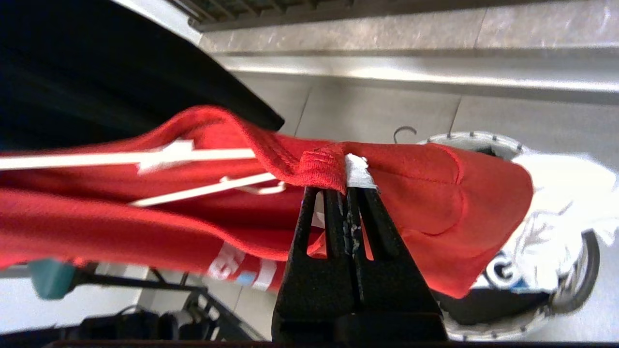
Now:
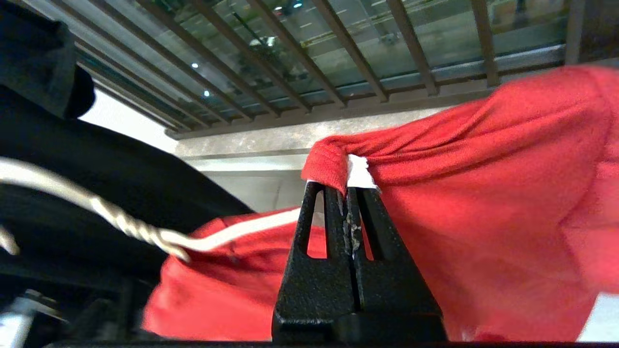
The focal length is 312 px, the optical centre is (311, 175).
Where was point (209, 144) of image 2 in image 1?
[235, 39]
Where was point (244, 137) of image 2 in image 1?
[274, 32]
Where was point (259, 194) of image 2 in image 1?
[288, 100]
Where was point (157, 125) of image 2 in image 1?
[180, 14]
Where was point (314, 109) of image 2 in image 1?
[356, 2]
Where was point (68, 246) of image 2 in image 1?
[82, 134]
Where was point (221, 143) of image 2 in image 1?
[248, 38]
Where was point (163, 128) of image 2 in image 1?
[186, 18]
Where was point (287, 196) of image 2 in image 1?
[315, 105]
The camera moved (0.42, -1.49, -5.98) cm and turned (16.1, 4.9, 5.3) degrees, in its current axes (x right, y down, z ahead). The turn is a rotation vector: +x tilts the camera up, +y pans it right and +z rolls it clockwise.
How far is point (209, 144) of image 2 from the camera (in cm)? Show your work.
Same point in image 1: (235, 39)
Lens distortion: small
Without the rotation = (235, 39) rotated by (-16.1, -4.9, -5.3) degrees = (205, 140)
Parallax in x = 205 - 209 = -4 px, too small to triangulate
Depth by eye ≈ 141.1 cm
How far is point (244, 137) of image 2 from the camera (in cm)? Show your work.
Same point in image 1: (274, 32)
Lens distortion: small
Without the rotation = (274, 32) rotated by (-16.1, -4.9, -5.3) degrees = (242, 132)
Parallax in y = 132 - 137 = -5 px, too small to triangulate
Depth by eye ≈ 126.7 cm
